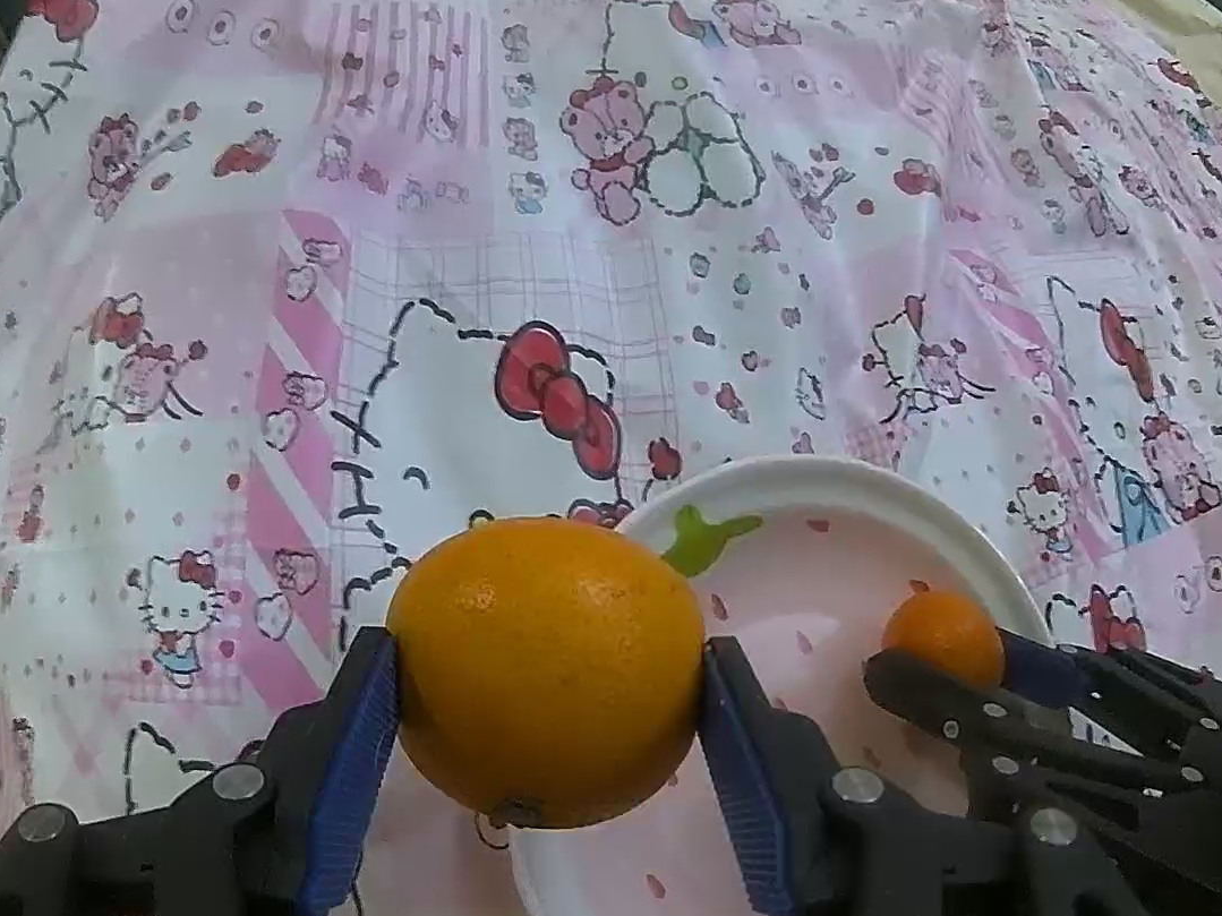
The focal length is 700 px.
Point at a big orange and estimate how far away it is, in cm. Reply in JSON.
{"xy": [550, 648], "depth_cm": 10.3}
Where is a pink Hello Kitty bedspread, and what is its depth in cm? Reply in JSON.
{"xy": [443, 168], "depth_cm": 26.4}
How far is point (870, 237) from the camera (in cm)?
28.3
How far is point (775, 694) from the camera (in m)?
0.212
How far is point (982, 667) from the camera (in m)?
0.178
